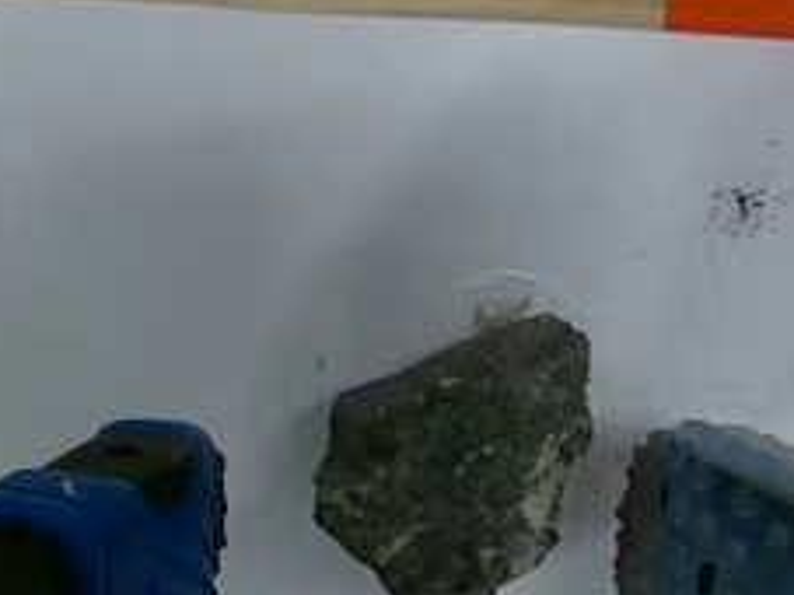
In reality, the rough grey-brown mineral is 24mm wide.
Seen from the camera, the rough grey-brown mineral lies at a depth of 104mm.
